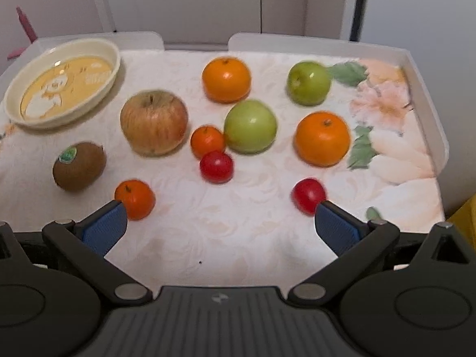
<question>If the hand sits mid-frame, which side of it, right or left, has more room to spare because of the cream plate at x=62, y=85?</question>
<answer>right</answer>
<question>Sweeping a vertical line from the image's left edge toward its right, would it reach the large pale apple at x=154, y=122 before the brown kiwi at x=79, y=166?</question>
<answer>no</answer>
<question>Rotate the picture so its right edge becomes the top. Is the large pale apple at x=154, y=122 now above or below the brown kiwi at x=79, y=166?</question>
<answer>above</answer>
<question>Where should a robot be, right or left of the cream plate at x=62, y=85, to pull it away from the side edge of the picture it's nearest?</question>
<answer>right</answer>
